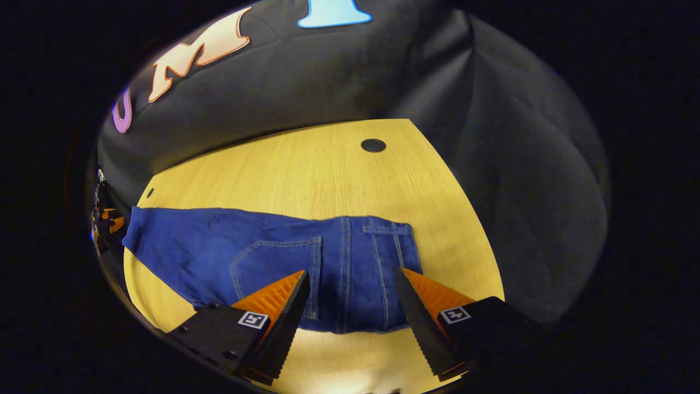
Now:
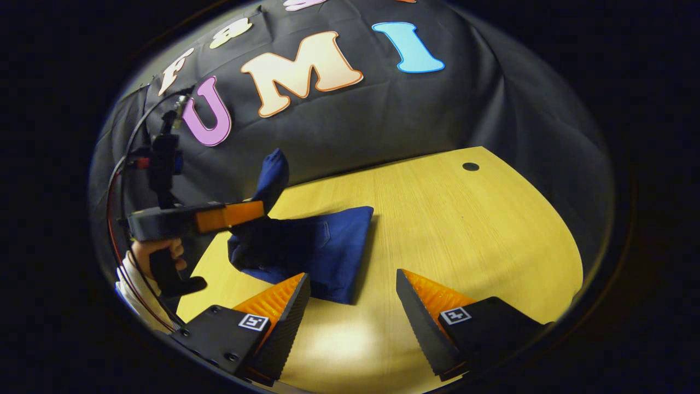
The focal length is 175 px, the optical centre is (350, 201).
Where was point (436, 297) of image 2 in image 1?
on the gripper
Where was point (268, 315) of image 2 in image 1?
on the gripper
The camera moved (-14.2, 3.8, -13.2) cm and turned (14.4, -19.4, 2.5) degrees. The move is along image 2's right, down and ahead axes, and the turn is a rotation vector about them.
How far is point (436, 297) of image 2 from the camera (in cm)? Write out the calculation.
Same point in image 1: it moves with the camera, so can't triangulate
Estimated depth ≈ 9.3 cm
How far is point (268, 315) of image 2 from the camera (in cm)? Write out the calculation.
Same point in image 1: it moves with the camera, so can't triangulate
Estimated depth ≈ 7.6 cm
